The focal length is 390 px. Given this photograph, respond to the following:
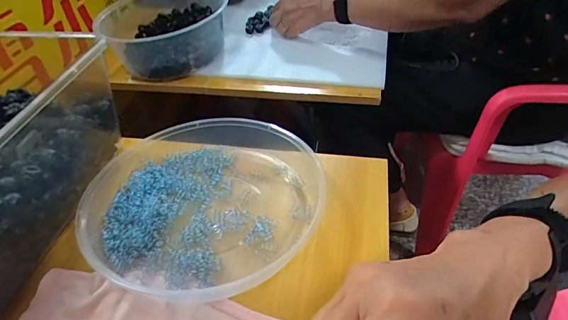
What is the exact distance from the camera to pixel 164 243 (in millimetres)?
376

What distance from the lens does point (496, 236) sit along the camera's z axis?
243 mm

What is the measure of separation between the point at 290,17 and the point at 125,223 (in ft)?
1.80

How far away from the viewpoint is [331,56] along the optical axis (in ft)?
2.39

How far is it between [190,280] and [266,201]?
0.11m

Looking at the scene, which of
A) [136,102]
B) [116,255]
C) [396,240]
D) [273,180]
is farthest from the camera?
[136,102]

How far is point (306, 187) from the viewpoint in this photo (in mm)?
422

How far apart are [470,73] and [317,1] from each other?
0.30 metres

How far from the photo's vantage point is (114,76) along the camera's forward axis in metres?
0.74

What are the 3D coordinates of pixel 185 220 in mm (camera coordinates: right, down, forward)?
(-100, 61, 398)

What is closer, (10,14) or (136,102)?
(10,14)

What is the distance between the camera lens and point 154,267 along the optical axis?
0.36 metres

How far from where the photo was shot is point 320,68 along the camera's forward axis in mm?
696

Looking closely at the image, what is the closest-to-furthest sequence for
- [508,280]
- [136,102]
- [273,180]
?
1. [508,280]
2. [273,180]
3. [136,102]

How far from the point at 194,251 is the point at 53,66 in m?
0.58

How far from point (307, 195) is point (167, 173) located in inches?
6.39

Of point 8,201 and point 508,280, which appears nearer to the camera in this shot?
point 508,280

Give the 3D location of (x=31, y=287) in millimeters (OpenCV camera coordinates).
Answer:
(-238, 120, 369)

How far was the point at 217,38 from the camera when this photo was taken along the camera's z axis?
0.72m

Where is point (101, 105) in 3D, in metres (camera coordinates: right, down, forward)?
(-0.204, -0.061, 0.439)

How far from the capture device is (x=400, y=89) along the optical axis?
2.333ft

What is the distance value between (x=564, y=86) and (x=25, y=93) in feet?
2.47

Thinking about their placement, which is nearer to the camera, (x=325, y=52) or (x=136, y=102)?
(x=325, y=52)
